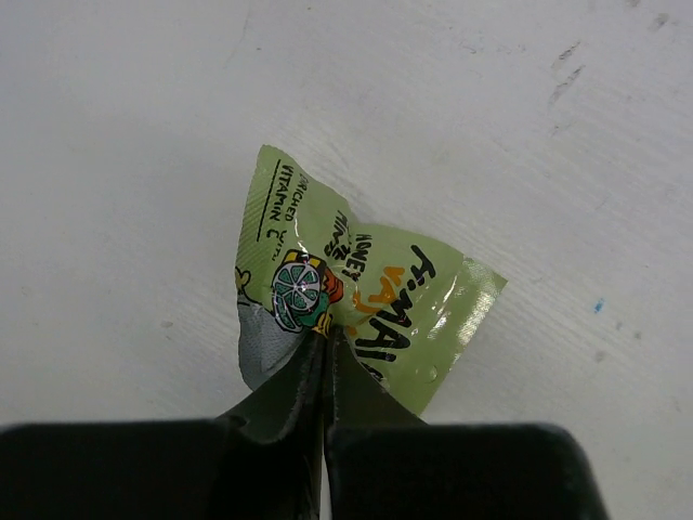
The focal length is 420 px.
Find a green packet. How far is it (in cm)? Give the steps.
Position in the image: (409, 300)
Edges: (237, 253), (447, 372)
Size in pixels = sqrt((447 - 237)^2 + (372 - 253)^2) = 241 px
Real size ≈ 8.4 cm
Distance from the camera = focal length * real size / size in pixels = 420 * 8.4 / 241 = 14.6 cm
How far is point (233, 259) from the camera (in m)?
0.168
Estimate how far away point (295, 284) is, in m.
0.132
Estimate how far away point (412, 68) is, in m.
0.162
